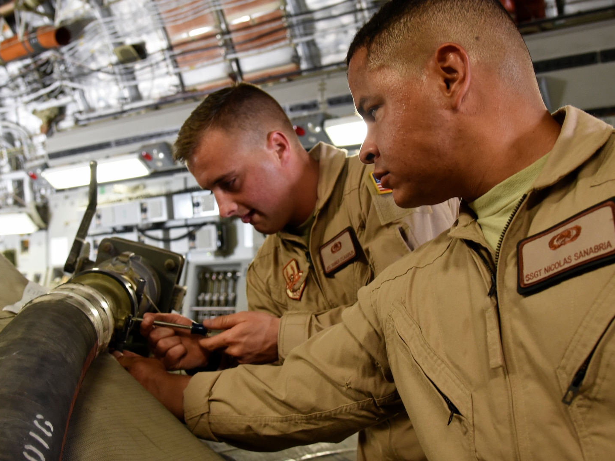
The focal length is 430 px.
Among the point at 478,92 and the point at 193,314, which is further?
the point at 193,314

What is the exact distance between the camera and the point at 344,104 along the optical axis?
9.83ft

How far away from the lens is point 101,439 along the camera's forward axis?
2.44ft

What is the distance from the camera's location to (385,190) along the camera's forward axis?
1.40 meters

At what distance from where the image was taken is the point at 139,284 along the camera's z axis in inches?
50.2

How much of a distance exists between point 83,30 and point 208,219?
213cm

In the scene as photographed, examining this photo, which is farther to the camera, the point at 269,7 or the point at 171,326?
the point at 269,7

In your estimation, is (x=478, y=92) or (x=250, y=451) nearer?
(x=478, y=92)

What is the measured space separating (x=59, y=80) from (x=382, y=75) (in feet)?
13.8

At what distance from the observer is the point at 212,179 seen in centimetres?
165

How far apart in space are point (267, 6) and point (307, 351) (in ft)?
9.90

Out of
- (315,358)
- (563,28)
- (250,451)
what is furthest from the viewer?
(563,28)

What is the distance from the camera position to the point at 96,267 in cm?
129

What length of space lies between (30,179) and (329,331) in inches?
176

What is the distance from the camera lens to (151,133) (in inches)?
140

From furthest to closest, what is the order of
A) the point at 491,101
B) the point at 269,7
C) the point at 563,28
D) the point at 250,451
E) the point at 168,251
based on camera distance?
the point at 269,7 → the point at 563,28 → the point at 168,251 → the point at 250,451 → the point at 491,101

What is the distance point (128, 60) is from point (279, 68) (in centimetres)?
134

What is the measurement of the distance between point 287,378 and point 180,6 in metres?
3.37

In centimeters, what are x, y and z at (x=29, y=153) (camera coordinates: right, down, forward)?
(-292, -81, 460)

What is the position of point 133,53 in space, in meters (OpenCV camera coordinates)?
(-1.46, -1.49, 3.67)

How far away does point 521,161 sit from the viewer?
81cm

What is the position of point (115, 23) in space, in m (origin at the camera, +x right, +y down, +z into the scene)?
(-1.66, -1.79, 3.76)

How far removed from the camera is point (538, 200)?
726 millimetres
